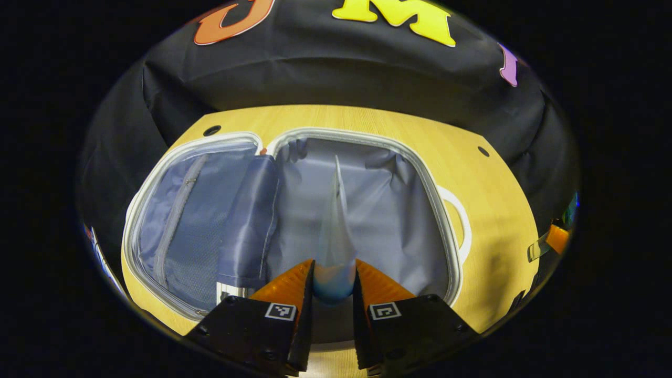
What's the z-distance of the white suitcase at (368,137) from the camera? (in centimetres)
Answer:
23.7 centimetres
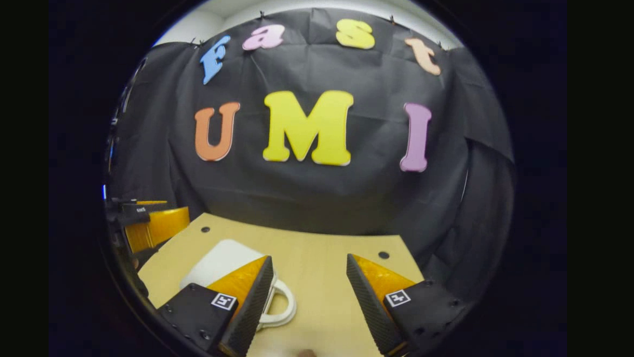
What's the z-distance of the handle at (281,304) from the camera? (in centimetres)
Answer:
34.4 centimetres
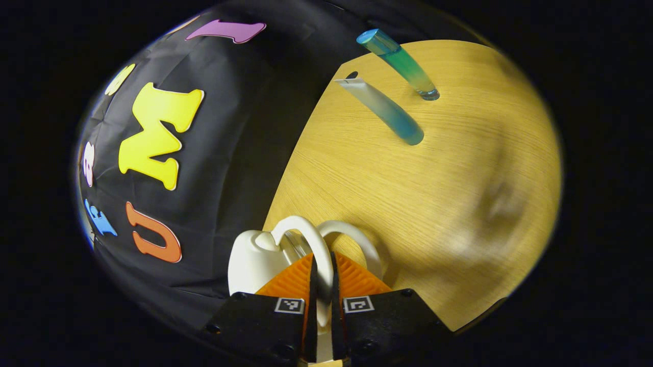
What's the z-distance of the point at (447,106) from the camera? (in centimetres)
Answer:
13.4 centimetres
